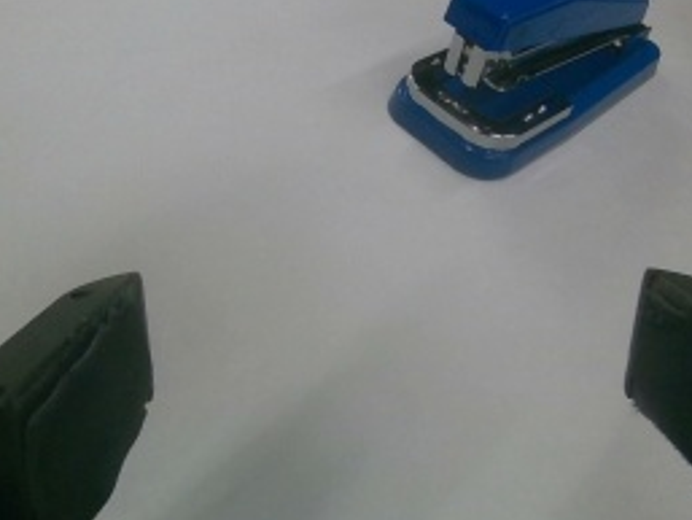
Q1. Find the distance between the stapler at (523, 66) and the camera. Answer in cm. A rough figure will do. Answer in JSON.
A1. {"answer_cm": 22}

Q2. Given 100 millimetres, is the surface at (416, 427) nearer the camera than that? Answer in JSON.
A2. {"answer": false}

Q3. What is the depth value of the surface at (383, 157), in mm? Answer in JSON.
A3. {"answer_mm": 219}

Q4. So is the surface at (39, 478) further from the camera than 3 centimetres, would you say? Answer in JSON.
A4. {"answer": true}

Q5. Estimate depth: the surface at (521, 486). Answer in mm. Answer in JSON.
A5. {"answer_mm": 149}

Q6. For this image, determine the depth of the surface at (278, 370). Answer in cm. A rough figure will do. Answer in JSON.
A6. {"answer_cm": 16}

